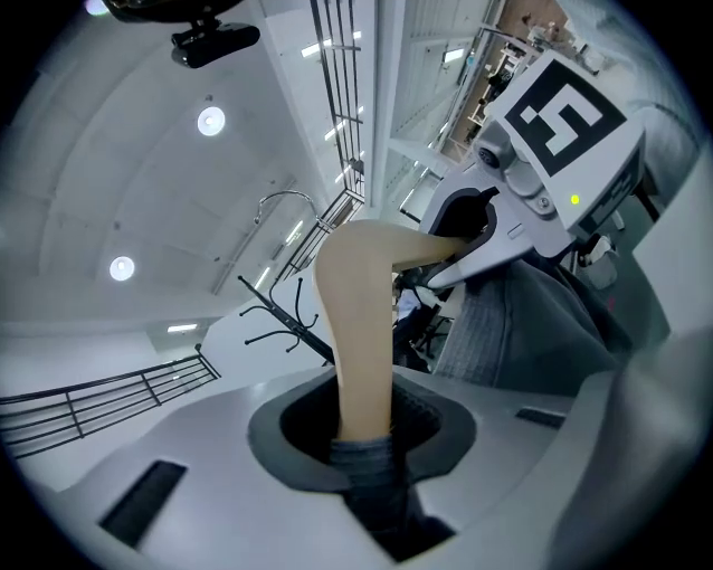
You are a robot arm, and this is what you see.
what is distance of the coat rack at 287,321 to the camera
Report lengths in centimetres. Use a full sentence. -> Measured from the camera, the coat rack at 287,321 is 74.1 centimetres away.
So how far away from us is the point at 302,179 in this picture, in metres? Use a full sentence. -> Looking through the camera, the point at 302,179 is about 5.811 metres away.
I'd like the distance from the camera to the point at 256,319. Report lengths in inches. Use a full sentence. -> From where the picture was taken, the point at 256,319 is about 118.1 inches away.
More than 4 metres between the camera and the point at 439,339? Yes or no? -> No.
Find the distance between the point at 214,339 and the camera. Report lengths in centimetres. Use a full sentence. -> Relative to the camera, the point at 214,339 sits at a depth of 298.8 centimetres.
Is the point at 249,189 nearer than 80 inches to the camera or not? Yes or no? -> No.
